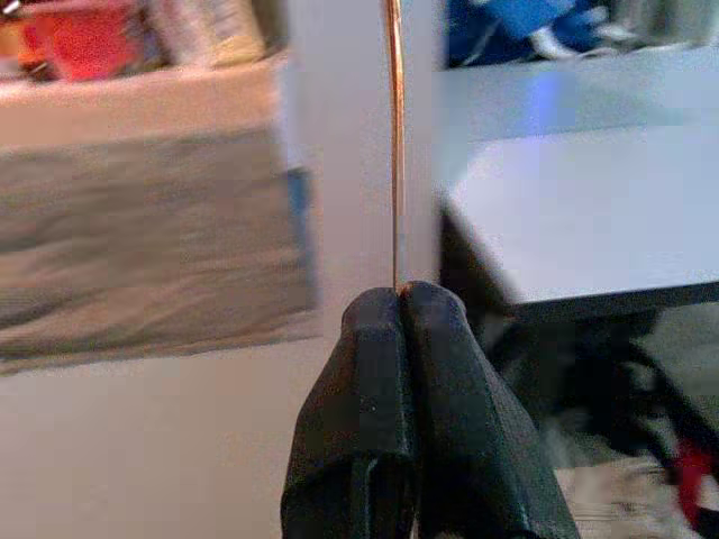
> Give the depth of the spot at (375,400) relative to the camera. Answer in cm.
6.3 cm
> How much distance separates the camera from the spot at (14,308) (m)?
0.362 m
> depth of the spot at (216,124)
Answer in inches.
11.9 in
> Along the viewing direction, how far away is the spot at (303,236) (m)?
0.348 m
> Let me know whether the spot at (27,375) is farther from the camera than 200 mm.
yes
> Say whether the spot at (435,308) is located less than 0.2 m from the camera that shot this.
yes
